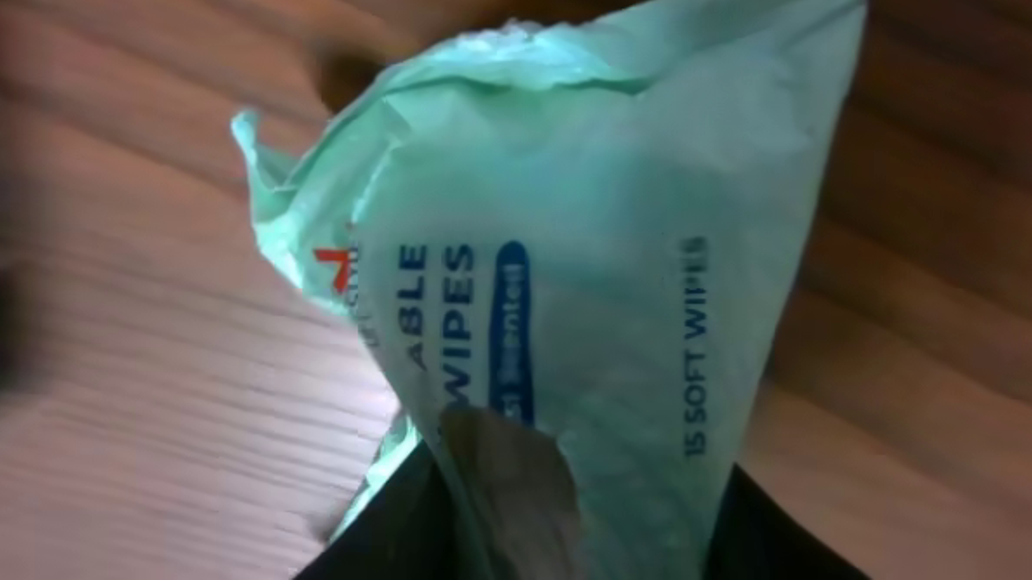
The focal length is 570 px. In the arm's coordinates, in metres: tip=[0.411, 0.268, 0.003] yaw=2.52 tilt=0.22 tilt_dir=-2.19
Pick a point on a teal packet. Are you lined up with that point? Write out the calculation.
Teal packet: pixel (542, 209)
Going straight down, the gripper lands at: (546, 471)
Error right in the image ≈ 0.000 m
Error up in the image ≈ 0.045 m
Image right, in the arm's axes = (cos(yaw), sin(yaw)) = (cos(2.52), sin(2.52)) = (-0.813, 0.582)
Image up, in the arm's axes = (-sin(yaw), cos(yaw)) = (-0.582, -0.813)
Move = error right × image right + error up × image up = 0.000 × (-0.813, 0.582) + 0.045 × (-0.582, -0.813) = (-0.026, -0.037) m
New position = tip + move = (0.411, 0.268) + (-0.026, -0.037) = (0.385, 0.231) m
Length of the move = √((-0.026)² + (-0.037)²) = 0.045 m
Lined up (within 0.02 m)? 0.045 ≥ 0.02, so no
